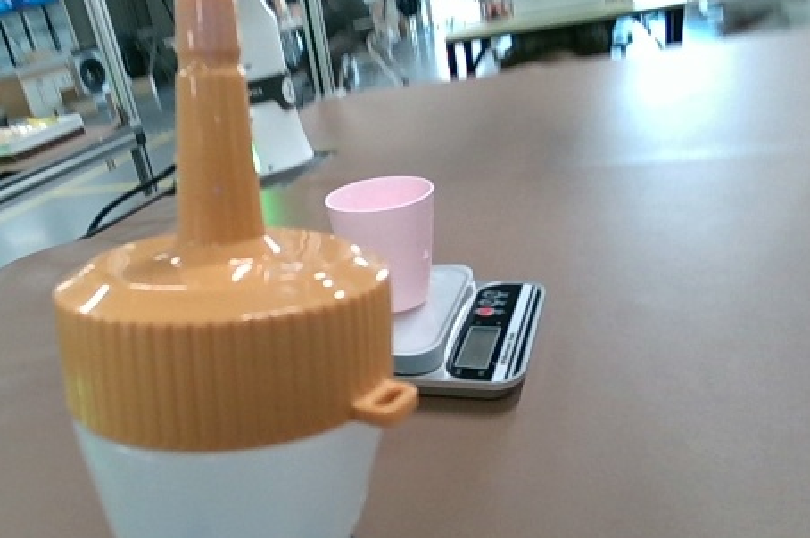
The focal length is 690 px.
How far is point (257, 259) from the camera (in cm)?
9.4
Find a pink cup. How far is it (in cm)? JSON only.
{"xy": [382, 212], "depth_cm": 45.2}
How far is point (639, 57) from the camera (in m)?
1.406
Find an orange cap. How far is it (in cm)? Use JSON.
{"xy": [223, 335], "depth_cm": 8.2}
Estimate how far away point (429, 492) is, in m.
0.378
